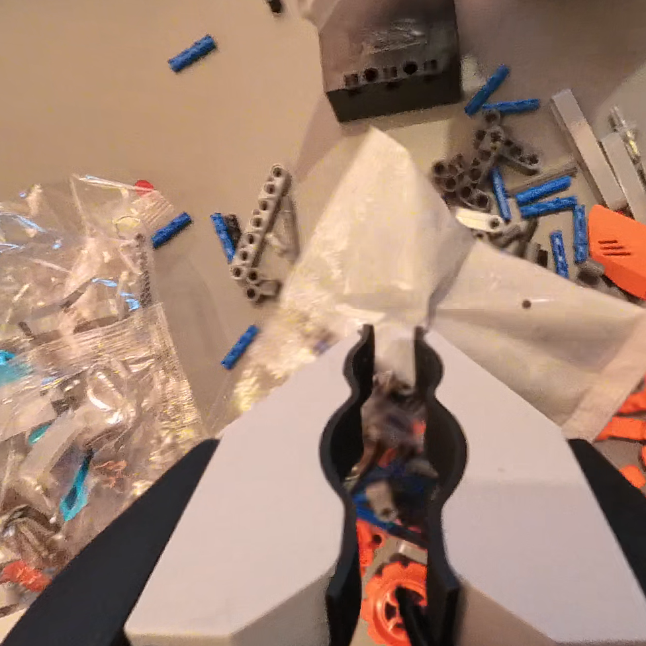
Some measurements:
Input: depth from camera for the grey table at (69,80)
Answer in a sentence.
Output: The camera is 29.8 cm from the grey table at (69,80).
Input: Please tell me the depth of the white plastic bag at (509,307) as seen from the camera. Answer in a sentence.
Output: It's about 14.2 cm away.
Input: Am I right that the surface at (236,211) is closer to the camera than the surface at (547,402), or not? (Y/N)
Output: N
Input: Say how far the grey table at (69,80) is from the white plastic bag at (509,307). Tell me briefly.
Output: Around 25.6 cm.
Input: If I drew a straight line from the surface at (278,76) to the surface at (481,248), how long would it be? Tell me briefly.
Output: Roughly 16.2 cm.
Input: i need the depth for the surface at (210,112)
Tell me briefly.
Output: Maybe 27.6 cm.
Input: I want the depth gap: how far behind the surface at (485,222) is the surface at (278,76)? Tell me briefly.
Output: Around 4.2 cm, I think.
Input: How far from the camera would you say the surface at (71,219) is? Tell me briefly.
Output: Looks like 28.2 cm.
